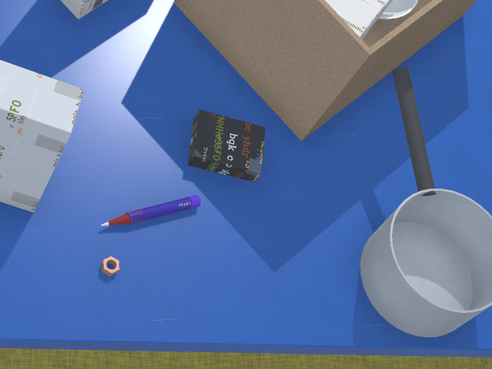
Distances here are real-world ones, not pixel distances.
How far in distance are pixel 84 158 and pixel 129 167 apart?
0.058m

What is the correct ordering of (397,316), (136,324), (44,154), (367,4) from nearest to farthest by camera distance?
(44,154), (136,324), (397,316), (367,4)

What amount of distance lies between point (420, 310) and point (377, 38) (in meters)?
0.450

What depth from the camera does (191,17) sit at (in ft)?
5.742

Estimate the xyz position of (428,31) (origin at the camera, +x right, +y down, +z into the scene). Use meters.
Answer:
(0.253, -0.212, 1.785)

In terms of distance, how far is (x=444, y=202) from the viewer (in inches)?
66.03

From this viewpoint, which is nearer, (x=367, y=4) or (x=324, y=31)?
(x=324, y=31)

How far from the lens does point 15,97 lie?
54.11 inches

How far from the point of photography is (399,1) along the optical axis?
1880mm

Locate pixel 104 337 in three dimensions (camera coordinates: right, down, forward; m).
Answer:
(-0.166, 0.178, 1.505)

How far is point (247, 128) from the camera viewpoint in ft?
5.495

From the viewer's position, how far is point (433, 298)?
1.683 meters

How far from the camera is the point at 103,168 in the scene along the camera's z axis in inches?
63.21

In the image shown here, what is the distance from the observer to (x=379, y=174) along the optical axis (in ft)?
5.736

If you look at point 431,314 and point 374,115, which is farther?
point 374,115

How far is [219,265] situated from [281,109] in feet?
0.814

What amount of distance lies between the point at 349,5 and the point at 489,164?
30.4 centimetres
